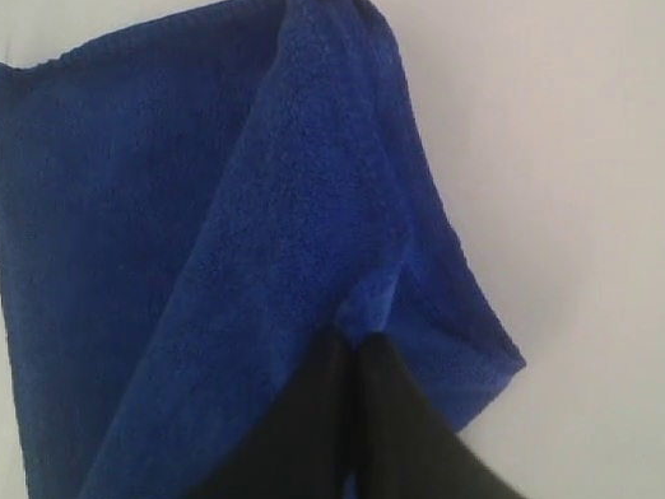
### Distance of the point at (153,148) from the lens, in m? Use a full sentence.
The point at (153,148) appears at a camera distance of 0.226 m.

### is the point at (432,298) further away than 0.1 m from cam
Yes.

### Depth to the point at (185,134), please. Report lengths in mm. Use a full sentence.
From where the picture was taken, the point at (185,134) is about 223 mm away.

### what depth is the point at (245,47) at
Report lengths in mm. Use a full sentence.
Relative to the camera, the point at (245,47) sits at a depth of 218 mm.

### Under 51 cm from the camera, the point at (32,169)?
Yes.

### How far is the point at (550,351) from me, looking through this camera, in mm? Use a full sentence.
Measured from the camera, the point at (550,351) is 208 mm away.

